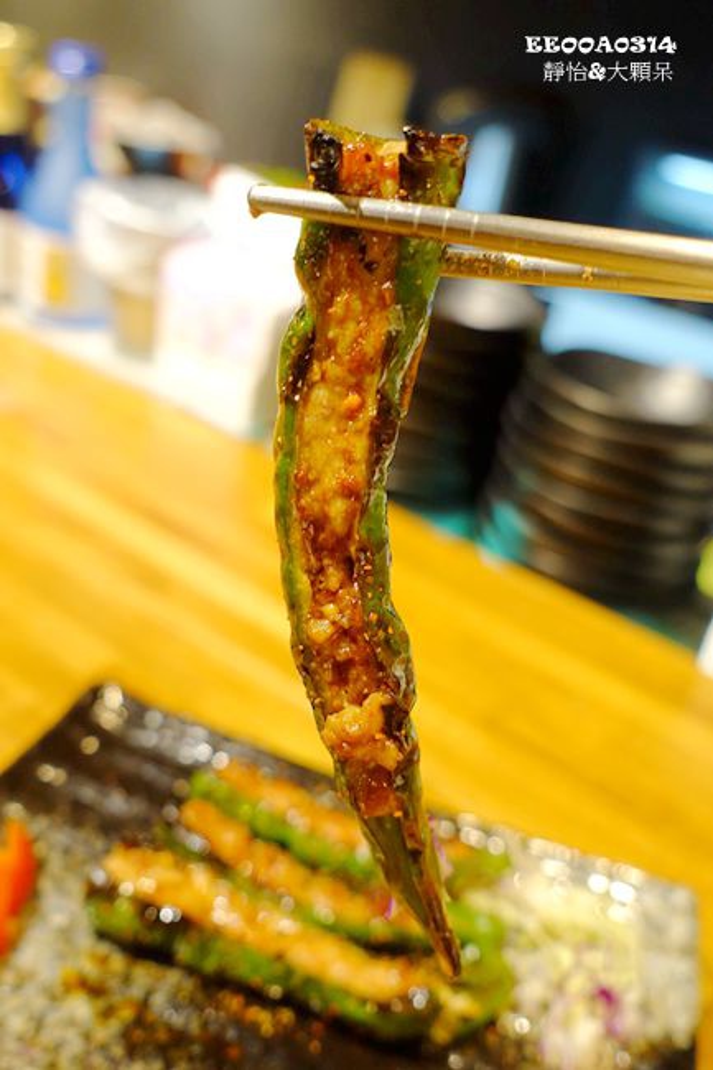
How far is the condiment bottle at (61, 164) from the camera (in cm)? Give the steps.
Edges: (61, 40), (59, 322)
Real span ~ 25.7 cm
Span in the image = sqrt((61 - 59)**2 + (322 - 40)**2) = 282 px
Focal length ~ 950 px
Distance from the camera = focal length * real span / span in the image = 950 * 25.7 / 282 = 86.6 cm
